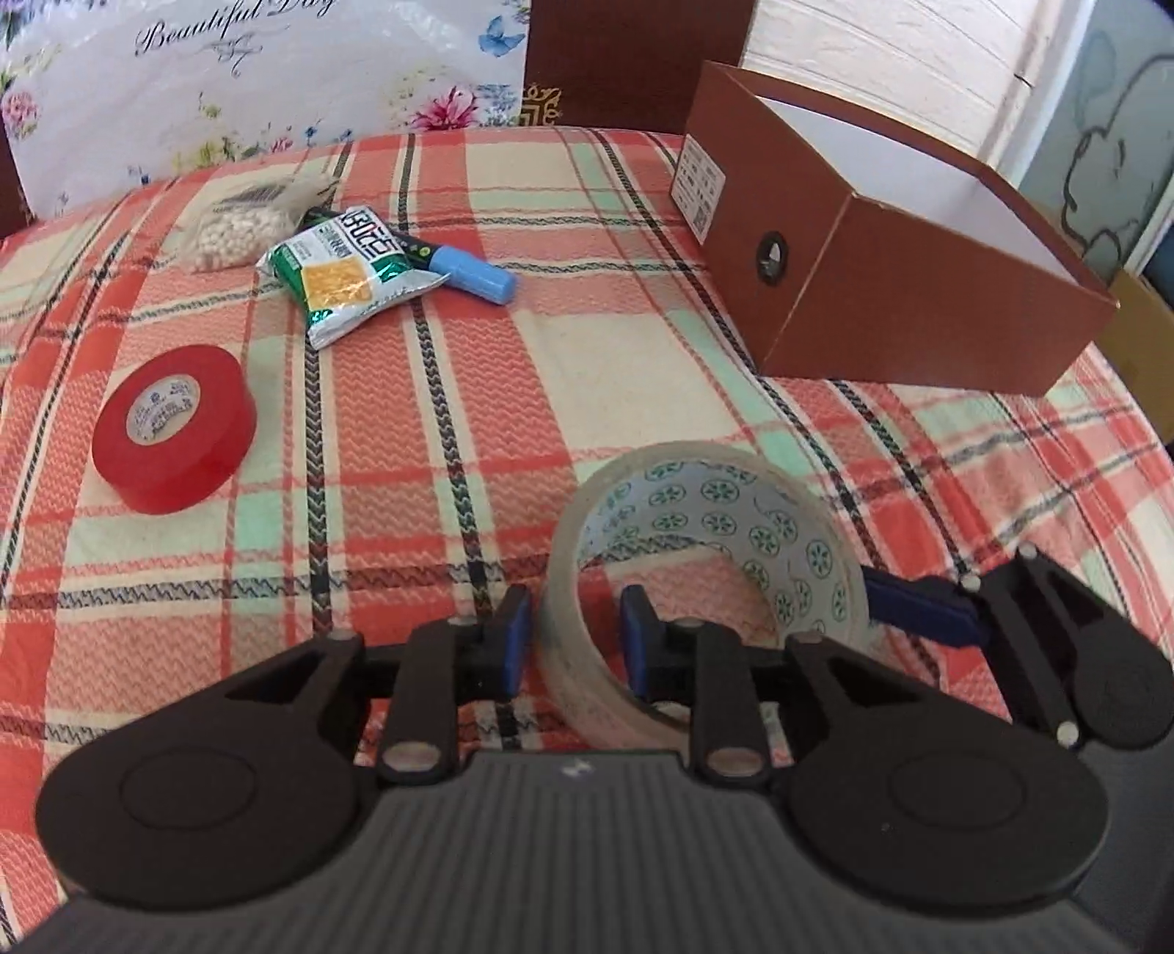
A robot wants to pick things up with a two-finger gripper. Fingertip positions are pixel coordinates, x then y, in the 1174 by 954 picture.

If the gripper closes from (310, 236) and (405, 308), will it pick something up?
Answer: No

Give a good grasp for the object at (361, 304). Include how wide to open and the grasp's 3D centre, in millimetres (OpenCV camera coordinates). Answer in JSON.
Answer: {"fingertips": [[270, 309], [429, 237]], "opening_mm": 89, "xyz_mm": [-103, -96, 231]}

